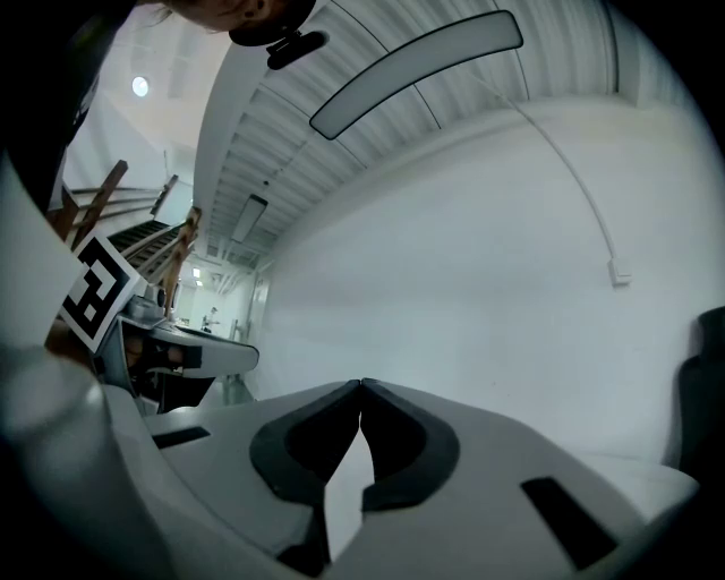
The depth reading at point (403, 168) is 109 cm.
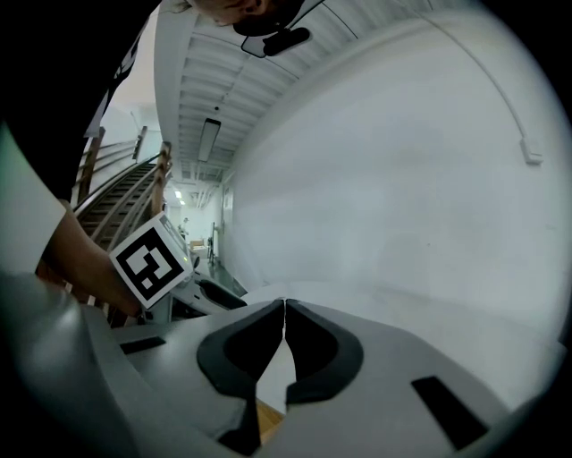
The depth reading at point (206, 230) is 359 cm.
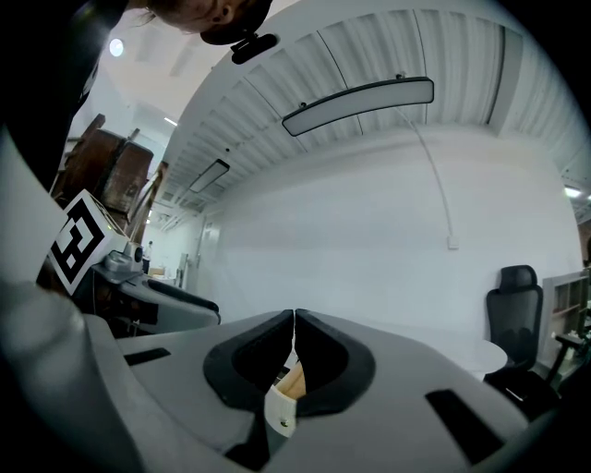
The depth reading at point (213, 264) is 215 cm.
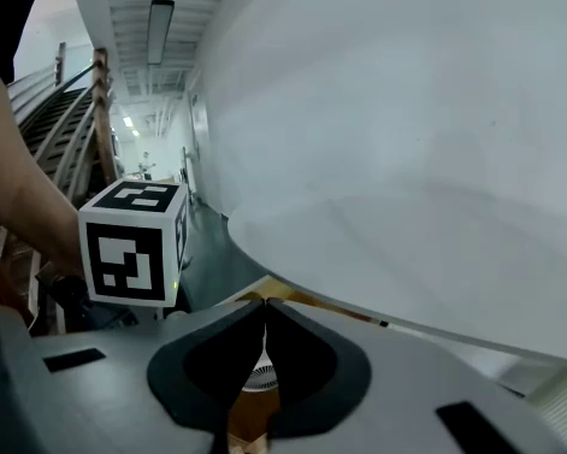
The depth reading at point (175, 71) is 203 cm.
